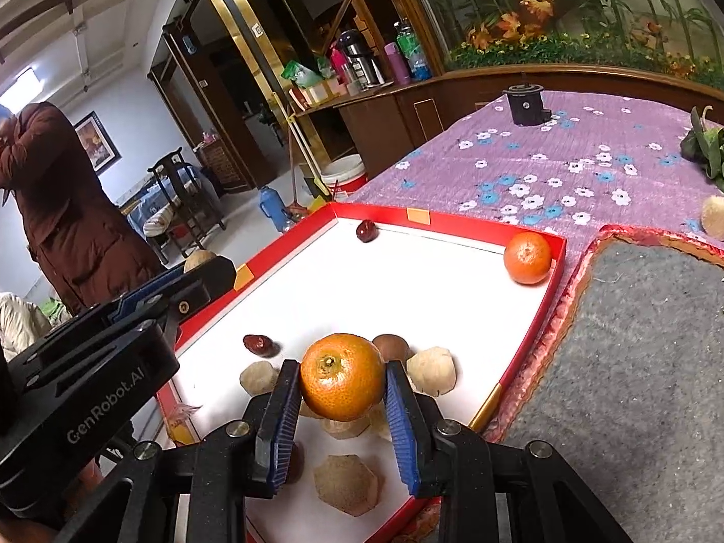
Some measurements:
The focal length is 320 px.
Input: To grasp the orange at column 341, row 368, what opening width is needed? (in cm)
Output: 3.0
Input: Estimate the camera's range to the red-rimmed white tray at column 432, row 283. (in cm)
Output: 22.9
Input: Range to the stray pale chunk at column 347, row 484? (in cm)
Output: 12.1
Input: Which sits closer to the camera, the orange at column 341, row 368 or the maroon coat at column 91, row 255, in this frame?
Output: orange
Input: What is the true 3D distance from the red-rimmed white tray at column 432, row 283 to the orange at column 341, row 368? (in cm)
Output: 14.6
